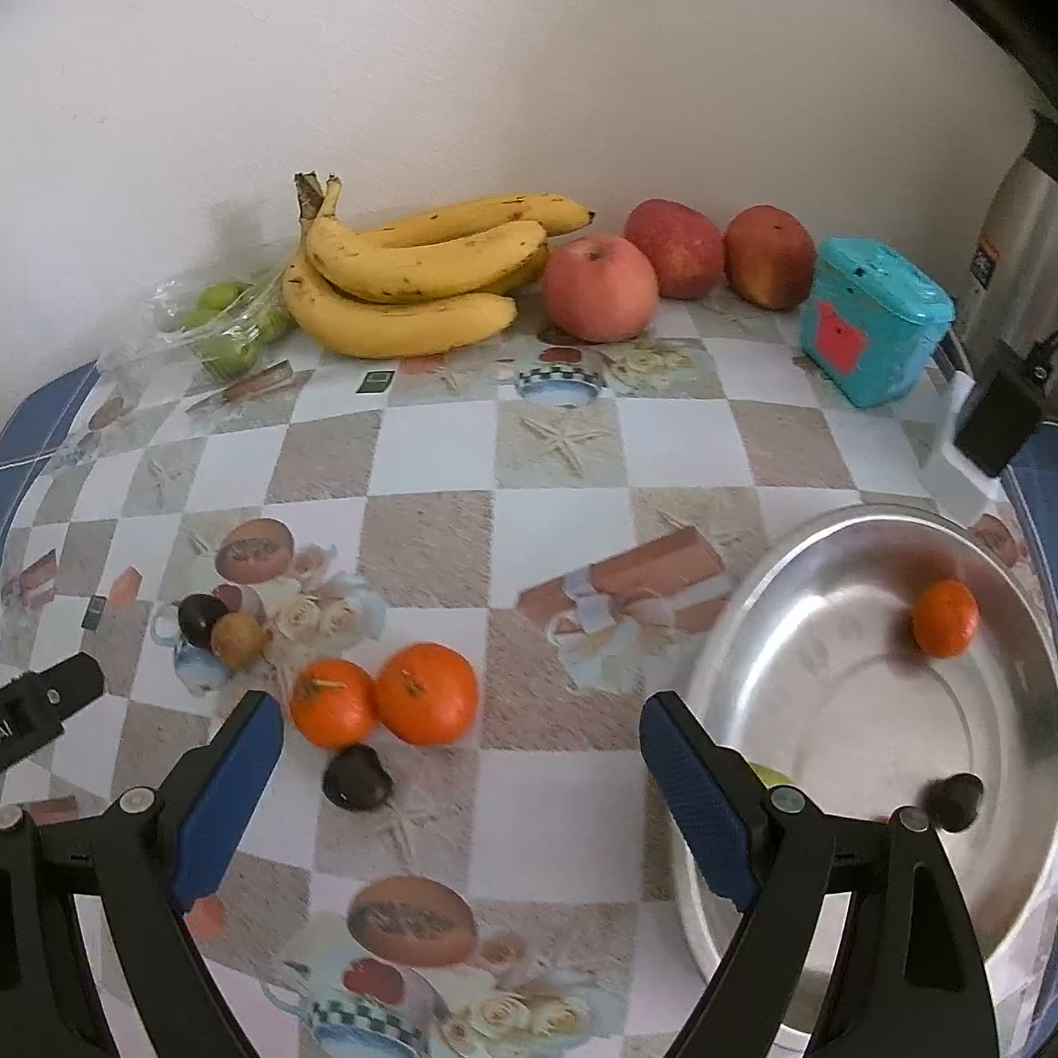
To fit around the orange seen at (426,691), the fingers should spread thirty-seven millimetres.
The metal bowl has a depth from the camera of one hundred seventy millimetres.
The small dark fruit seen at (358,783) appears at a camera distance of one hundred seventy-four millimetres.
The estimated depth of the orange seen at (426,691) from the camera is one hundred seventy-three millimetres.
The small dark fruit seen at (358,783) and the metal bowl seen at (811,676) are one hundred ninety-one millimetres apart.
